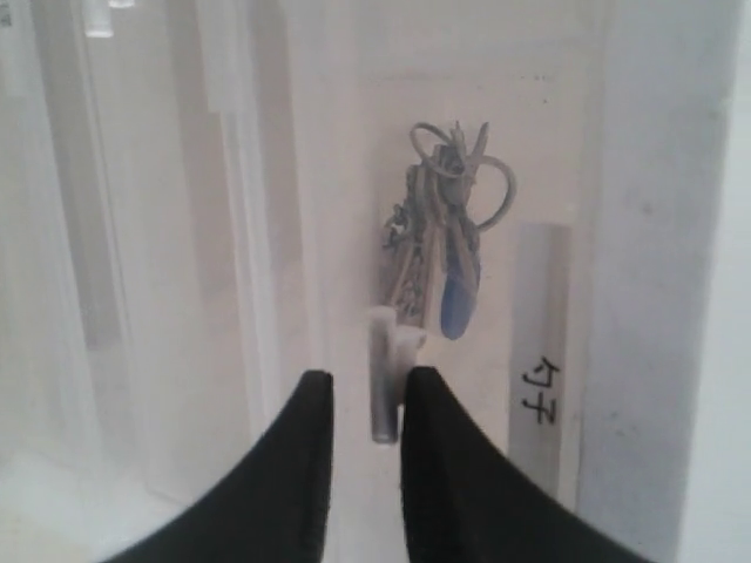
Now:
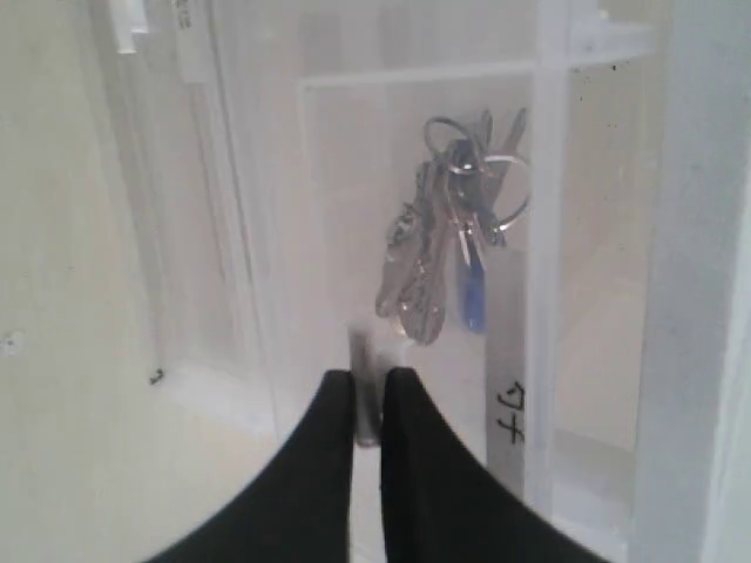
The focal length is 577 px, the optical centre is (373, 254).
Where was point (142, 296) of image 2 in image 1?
out of view
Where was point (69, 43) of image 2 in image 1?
out of view
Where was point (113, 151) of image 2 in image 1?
out of view
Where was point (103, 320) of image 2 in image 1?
out of view
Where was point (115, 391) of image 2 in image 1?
out of view
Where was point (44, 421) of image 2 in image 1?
out of view
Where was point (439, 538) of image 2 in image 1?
on the gripper
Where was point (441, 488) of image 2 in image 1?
on the gripper
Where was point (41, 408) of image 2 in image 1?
out of view
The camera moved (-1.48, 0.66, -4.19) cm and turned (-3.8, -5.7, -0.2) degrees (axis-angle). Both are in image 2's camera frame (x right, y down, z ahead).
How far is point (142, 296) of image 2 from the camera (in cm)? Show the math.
Match in image 1: out of view, so can't triangulate
Estimated depth: about 27.2 cm
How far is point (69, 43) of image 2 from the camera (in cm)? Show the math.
Match in image 1: out of view, so can't triangulate
Estimated depth: about 23.0 cm
